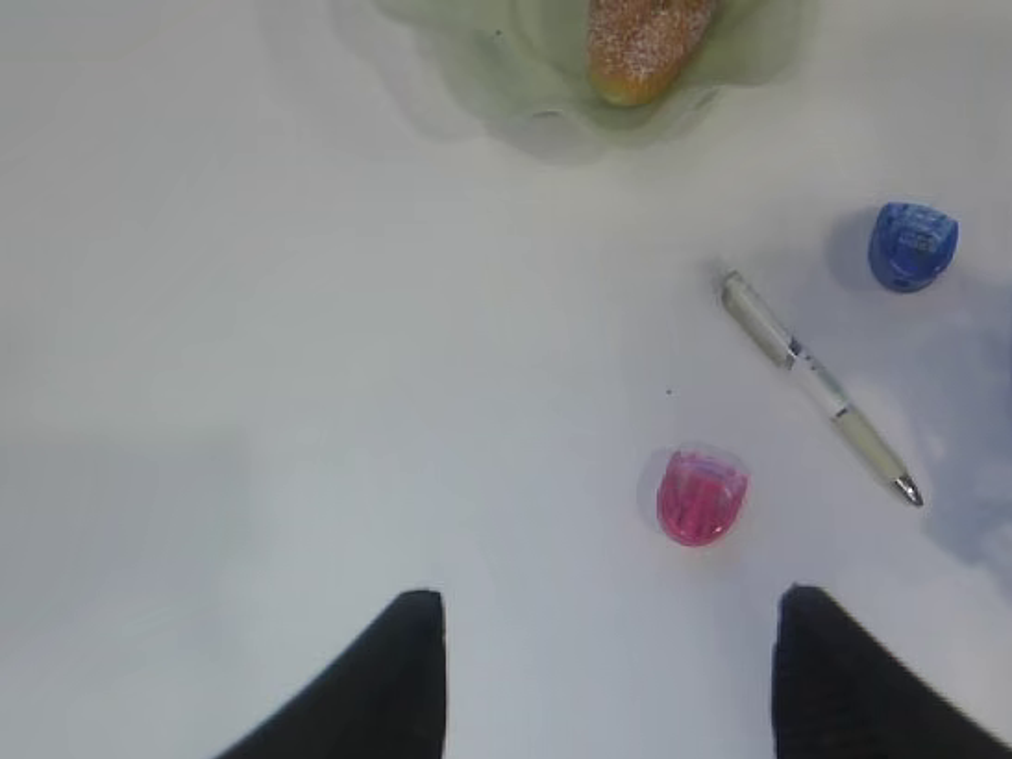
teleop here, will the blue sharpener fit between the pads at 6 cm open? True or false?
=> True.
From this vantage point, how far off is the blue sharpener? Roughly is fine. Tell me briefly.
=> About 43 cm from the camera.
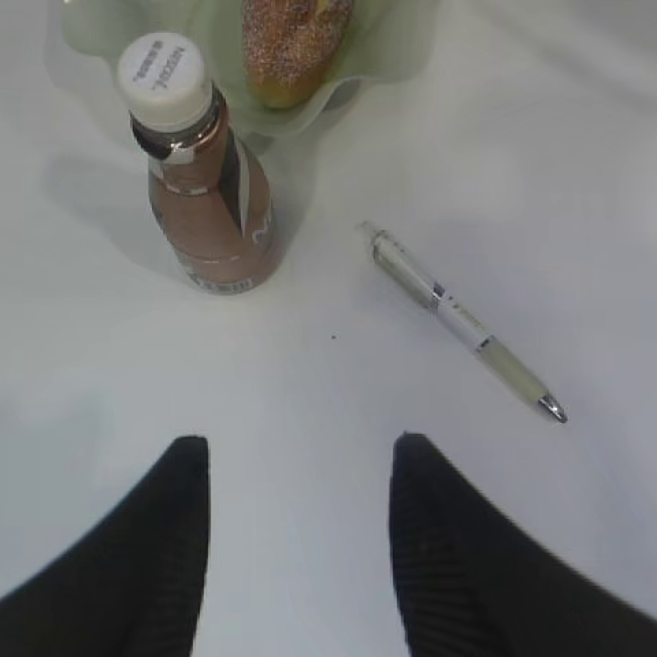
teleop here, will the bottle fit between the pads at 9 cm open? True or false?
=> True.
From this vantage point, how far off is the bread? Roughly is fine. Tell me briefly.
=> About 37 cm from the camera.
